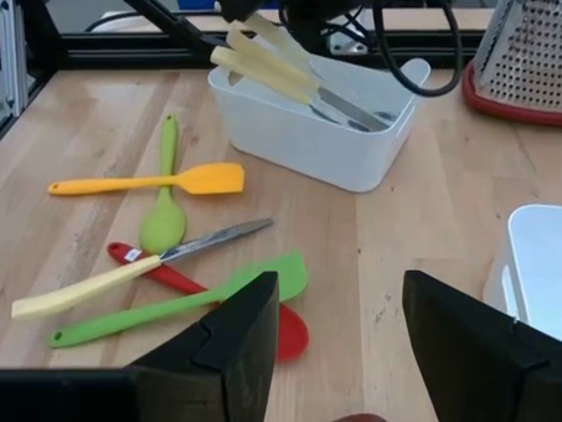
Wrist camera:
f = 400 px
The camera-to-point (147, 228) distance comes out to 38.3 cm.
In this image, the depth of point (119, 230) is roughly 39.2 cm.
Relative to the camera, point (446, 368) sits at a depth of 7.9 cm.
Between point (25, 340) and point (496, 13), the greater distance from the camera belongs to point (496, 13).
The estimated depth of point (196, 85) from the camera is 55.3 cm.
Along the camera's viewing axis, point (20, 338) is 32.4 cm out.
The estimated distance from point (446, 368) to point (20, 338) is 35.0 cm.
